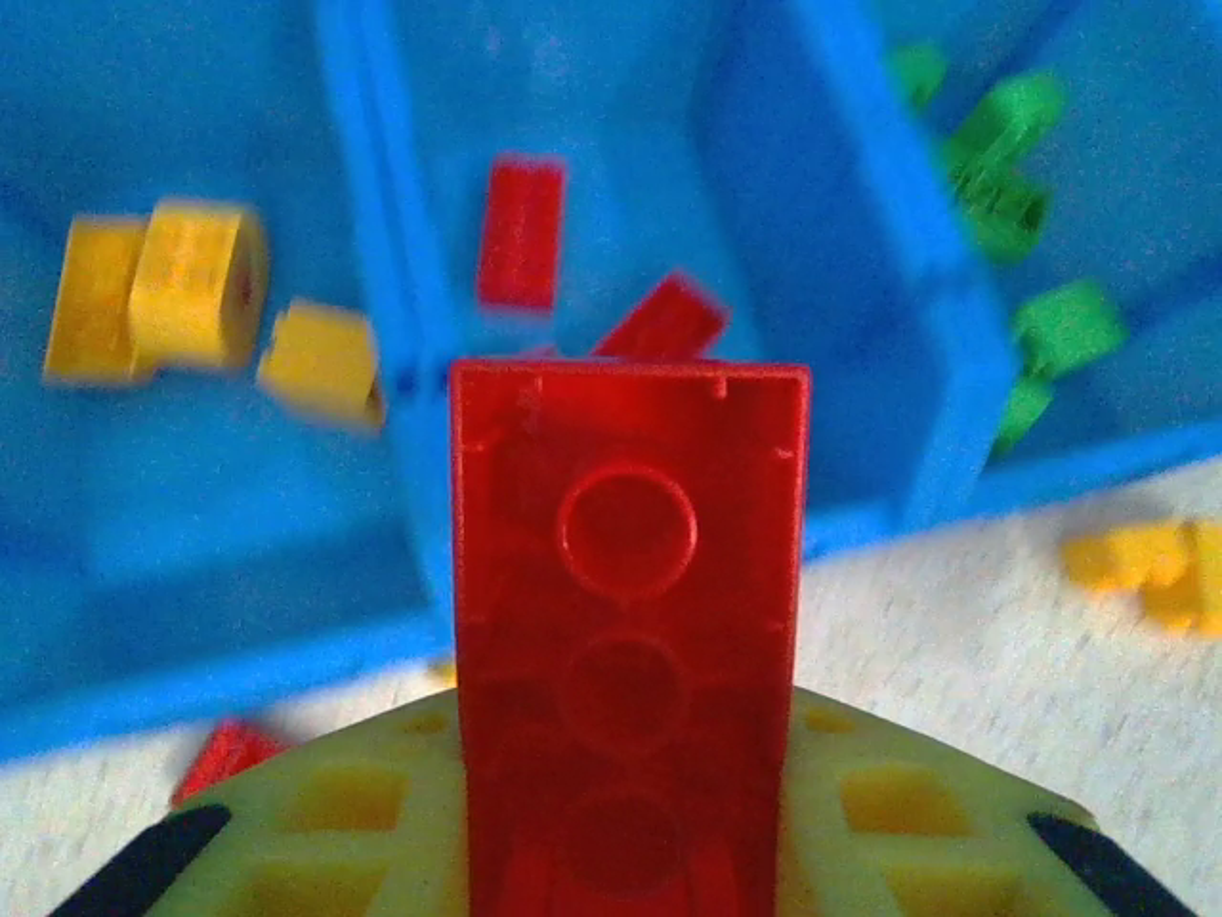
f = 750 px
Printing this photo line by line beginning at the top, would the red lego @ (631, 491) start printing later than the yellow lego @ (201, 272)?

yes

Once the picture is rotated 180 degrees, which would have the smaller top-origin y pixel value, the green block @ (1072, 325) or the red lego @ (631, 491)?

the red lego

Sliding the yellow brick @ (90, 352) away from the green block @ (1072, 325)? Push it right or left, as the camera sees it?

left

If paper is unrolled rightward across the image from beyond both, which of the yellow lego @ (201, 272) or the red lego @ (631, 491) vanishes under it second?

the red lego

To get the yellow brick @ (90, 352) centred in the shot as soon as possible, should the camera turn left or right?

left

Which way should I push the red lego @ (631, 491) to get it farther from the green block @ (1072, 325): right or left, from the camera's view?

left

